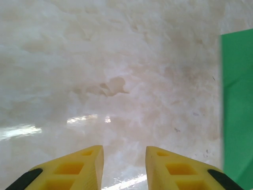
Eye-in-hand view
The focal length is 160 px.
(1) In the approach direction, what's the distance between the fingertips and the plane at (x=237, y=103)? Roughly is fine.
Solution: 220 mm
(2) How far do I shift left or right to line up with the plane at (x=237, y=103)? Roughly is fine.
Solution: 238 mm to the right
